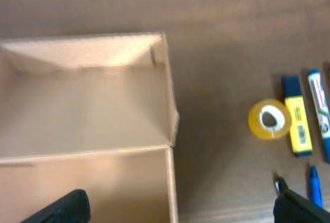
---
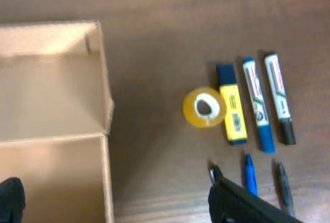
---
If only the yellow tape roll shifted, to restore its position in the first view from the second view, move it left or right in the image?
right
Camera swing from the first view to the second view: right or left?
right
